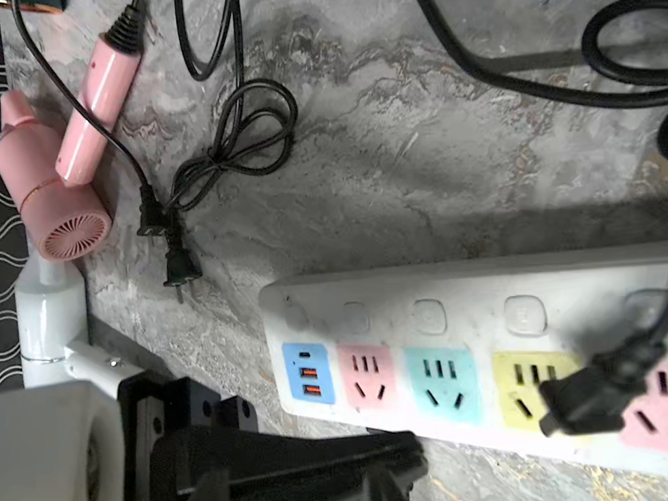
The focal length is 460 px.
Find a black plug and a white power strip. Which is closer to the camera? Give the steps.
Black plug: at (589, 398), depth: about 16.8 cm
White power strip: at (426, 350), depth: about 22.0 cm
Depths: 16.8 < 22.0
Answer: black plug
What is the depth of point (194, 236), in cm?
36.5
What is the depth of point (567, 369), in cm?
18.2
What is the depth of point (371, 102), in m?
0.248
